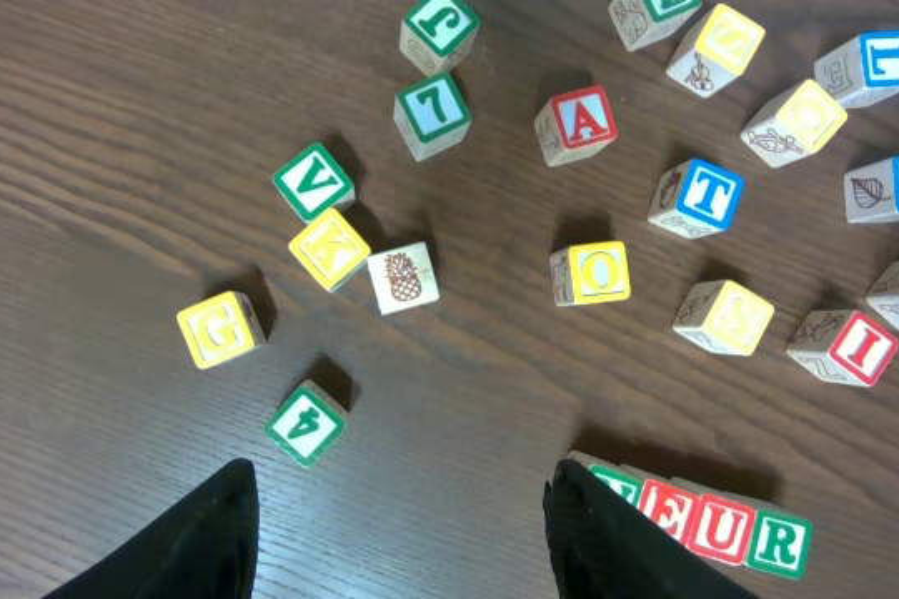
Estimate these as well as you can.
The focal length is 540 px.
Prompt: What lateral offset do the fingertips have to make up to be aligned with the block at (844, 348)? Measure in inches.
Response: 9.1 inches right

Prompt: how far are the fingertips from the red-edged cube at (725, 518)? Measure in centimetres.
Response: about 25.4 centimetres

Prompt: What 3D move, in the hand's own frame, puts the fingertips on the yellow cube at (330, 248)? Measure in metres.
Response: 0.033 metres left, 0.022 metres down and 0.180 metres forward

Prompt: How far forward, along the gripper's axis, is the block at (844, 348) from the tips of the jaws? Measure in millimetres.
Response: about 168 millimetres

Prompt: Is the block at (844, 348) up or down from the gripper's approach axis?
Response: down

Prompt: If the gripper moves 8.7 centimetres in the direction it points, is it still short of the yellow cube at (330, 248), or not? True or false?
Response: true

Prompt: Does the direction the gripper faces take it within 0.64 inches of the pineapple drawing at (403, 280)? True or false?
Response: false

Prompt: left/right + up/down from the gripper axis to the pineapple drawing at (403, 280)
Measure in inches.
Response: 0.1 inches right and 1.4 inches down

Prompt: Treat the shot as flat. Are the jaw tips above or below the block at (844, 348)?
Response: below

